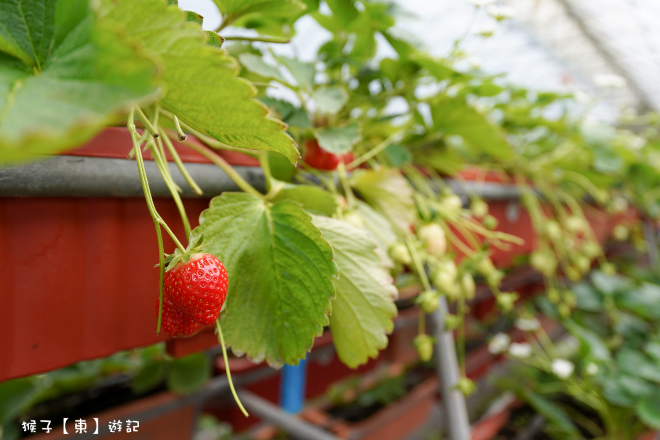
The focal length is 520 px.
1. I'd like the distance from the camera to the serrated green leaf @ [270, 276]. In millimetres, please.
250
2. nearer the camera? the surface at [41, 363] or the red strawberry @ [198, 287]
red strawberry @ [198, 287]
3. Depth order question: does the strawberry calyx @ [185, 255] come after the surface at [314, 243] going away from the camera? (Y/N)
N
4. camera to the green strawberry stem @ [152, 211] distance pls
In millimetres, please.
194
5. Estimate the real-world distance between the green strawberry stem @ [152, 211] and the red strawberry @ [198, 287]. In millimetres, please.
34
